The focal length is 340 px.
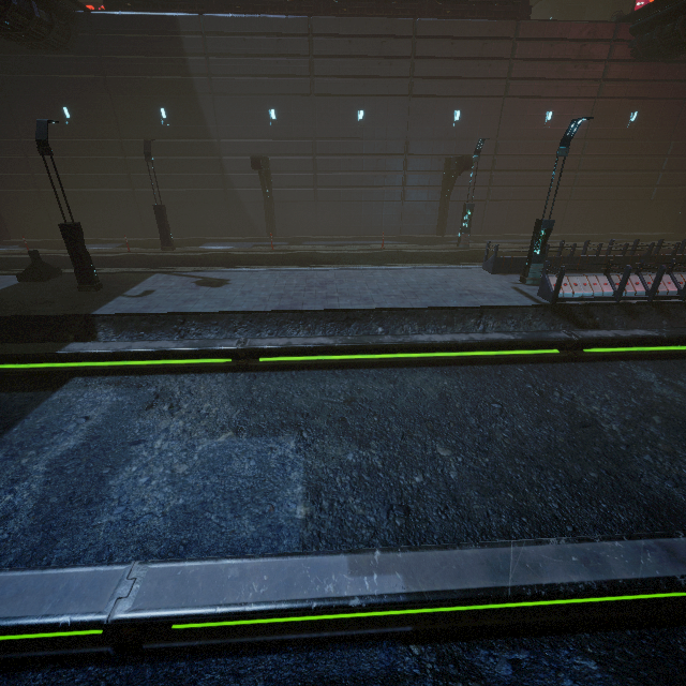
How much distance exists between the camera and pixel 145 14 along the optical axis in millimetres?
18781

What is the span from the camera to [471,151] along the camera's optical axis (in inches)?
892

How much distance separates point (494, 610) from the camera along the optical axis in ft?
14.4

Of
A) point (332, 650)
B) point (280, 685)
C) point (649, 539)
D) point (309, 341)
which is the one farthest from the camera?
point (309, 341)

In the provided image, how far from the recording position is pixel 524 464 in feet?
22.4

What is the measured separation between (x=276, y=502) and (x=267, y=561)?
65.0 inches

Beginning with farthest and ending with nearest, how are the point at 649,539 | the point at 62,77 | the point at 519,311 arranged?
the point at 62,77 → the point at 519,311 → the point at 649,539

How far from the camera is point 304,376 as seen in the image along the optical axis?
9766 millimetres

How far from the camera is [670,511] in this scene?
588 cm

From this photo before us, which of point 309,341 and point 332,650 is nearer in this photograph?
point 332,650

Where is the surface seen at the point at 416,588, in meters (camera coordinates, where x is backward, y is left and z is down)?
(-4.12, -0.88, 2.96)

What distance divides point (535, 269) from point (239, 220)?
746 inches

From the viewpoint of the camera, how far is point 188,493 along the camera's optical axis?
622 cm

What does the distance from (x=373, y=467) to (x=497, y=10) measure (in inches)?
1056

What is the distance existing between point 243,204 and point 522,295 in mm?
18879

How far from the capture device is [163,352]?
9711 mm

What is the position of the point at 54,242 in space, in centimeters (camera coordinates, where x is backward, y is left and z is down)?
(-2233, 1880, -652)

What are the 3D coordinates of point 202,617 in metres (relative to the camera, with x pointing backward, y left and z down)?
(-3.89, 1.60, 3.12)

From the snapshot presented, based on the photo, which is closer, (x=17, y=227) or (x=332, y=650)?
(x=332, y=650)

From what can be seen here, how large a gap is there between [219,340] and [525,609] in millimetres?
9075

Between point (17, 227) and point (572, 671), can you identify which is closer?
point (572, 671)

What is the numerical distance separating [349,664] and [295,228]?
78.3ft

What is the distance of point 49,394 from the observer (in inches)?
353
